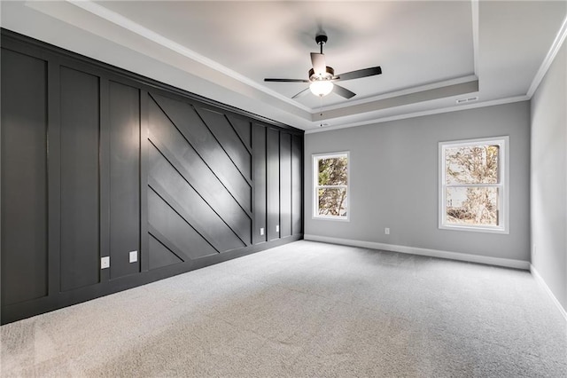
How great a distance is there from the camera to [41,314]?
2650 mm

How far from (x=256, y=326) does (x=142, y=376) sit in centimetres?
95

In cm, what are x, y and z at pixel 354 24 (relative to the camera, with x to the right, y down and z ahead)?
(72, -166, 278)

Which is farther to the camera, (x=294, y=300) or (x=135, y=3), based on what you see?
(x=294, y=300)

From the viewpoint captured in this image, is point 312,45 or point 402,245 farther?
point 402,245

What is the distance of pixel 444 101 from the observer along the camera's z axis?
4.42 m

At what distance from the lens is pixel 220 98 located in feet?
14.1

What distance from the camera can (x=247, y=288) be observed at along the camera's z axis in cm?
338

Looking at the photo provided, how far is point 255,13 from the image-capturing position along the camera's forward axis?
261 centimetres

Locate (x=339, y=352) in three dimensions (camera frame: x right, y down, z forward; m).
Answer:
(0.42, 1.22, 2.06)

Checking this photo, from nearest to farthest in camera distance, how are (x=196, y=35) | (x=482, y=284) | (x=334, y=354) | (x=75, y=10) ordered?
(x=334, y=354), (x=75, y=10), (x=196, y=35), (x=482, y=284)

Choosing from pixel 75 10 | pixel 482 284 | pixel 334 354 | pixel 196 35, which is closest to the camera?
pixel 334 354

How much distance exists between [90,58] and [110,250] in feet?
7.00

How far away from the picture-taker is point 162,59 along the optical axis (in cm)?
308

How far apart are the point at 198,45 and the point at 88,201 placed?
2.15 meters

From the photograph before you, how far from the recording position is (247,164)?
5137 millimetres

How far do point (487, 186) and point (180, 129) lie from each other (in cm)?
495

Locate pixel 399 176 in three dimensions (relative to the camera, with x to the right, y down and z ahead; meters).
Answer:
(2.24, -0.25, 5.31)

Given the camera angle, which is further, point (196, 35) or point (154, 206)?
point (154, 206)

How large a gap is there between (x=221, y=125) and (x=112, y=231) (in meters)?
2.32

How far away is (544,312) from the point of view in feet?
8.86

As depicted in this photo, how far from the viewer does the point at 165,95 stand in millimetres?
3768

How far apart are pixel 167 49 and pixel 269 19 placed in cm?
126
